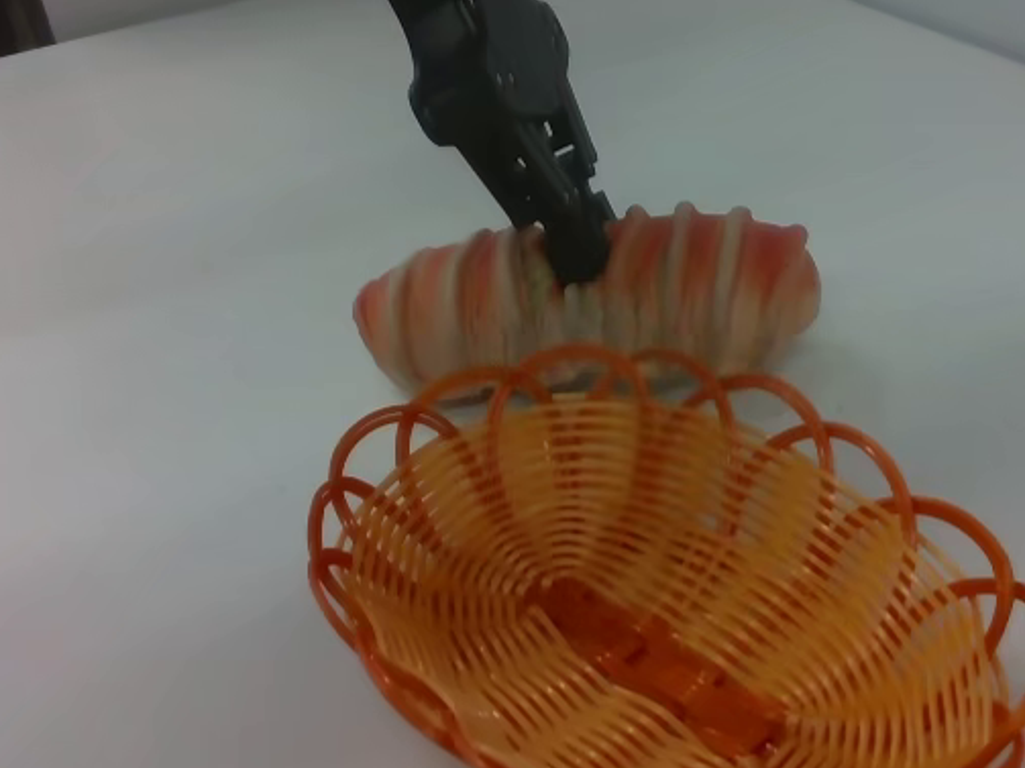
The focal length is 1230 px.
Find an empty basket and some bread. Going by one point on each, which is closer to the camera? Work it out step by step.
Empty basket: pixel (547, 553), depth ~ 32.3 cm
Bread: pixel (718, 276), depth ~ 36.9 cm
Comparison: 32.3 < 36.9
Closer: empty basket
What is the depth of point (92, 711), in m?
0.310
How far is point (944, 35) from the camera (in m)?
0.651
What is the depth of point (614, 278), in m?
0.371
